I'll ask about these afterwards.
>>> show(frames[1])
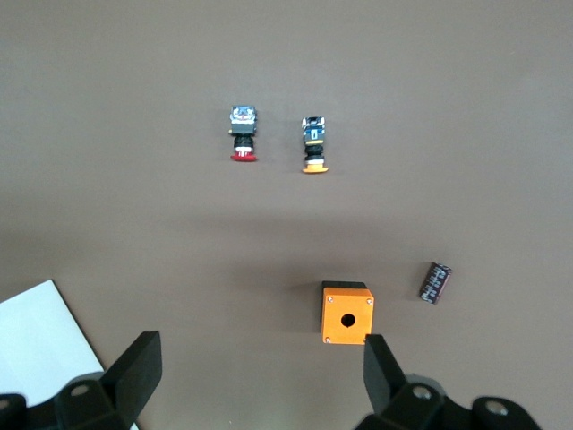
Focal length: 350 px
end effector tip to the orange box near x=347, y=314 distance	15.0 inches
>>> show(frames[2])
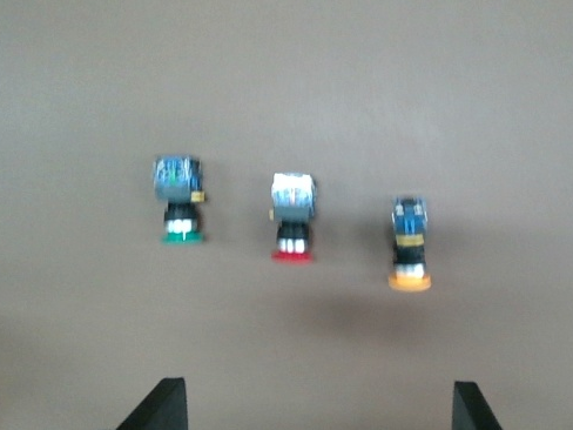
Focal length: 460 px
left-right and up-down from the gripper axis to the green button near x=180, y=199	Left 5.6 inches, up 2.2 inches
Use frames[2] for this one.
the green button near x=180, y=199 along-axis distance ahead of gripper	10.0 inches
